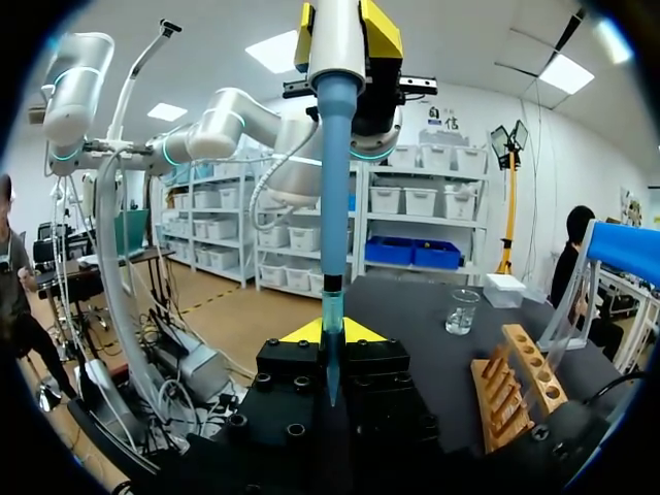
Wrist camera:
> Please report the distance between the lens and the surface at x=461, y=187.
about 149.9 cm
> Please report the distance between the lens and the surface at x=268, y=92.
about 247.7 cm
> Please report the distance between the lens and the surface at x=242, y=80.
about 209.2 cm
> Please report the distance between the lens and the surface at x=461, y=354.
about 30.6 cm
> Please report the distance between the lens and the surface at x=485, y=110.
about 175.6 cm
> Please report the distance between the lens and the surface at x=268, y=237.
about 225.4 cm
